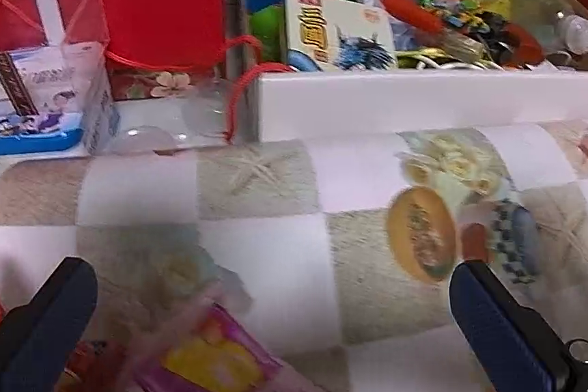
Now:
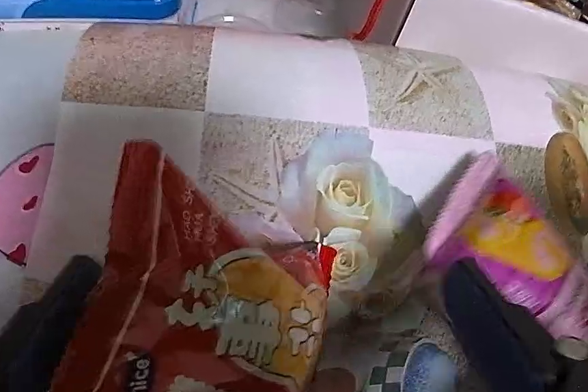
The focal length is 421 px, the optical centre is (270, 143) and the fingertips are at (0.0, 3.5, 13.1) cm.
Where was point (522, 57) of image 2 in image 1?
[389, 118]
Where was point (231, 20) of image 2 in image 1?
[134, 133]
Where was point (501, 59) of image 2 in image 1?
[367, 124]
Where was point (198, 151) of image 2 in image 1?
[74, 255]
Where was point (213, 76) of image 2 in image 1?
[82, 198]
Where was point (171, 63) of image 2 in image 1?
[55, 192]
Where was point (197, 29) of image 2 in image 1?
[79, 161]
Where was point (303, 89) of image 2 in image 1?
[147, 200]
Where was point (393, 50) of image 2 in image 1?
[235, 150]
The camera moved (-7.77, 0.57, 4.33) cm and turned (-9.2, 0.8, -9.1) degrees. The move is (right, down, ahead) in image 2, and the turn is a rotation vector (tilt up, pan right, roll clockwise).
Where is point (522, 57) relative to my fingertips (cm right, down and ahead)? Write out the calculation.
Match in image 1: (389, 118)
Lens distortion: too large to triangulate
Depth by eye ≈ 21.9 cm
Right of the camera ≈ 15.3 cm
Down from the camera ≈ -5.2 cm
Offset = (right, down, depth) − fingertips = (15.3, -5.2, 21.9) − (0.0, 3.5, 13.1) = (15.3, -8.7, 8.8) cm
Would closing now pinch that exact spot? no
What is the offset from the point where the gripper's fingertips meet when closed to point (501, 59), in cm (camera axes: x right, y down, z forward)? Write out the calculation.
Match in image 1: (367, 124)
Lens distortion: too large to triangulate
Depth by eye ≈ 22.0 cm
Right of the camera ≈ 13.7 cm
Down from the camera ≈ -5.0 cm
Offset = (right, down, depth) − fingertips = (13.7, -5.0, 22.0) − (0.0, 3.5, 13.1) = (13.7, -8.5, 8.9) cm
Would closing now pinch that exact spot? no
